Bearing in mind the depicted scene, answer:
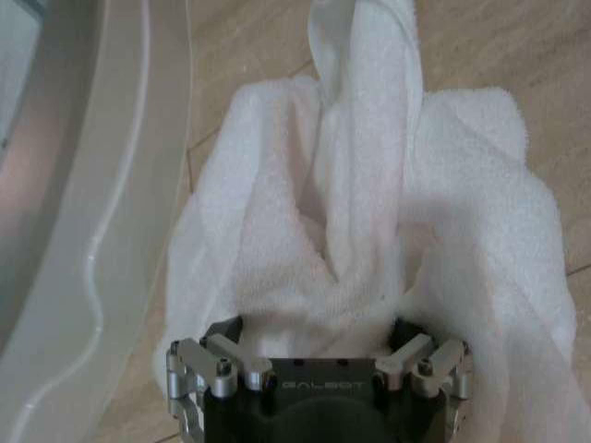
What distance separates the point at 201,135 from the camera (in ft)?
1.37
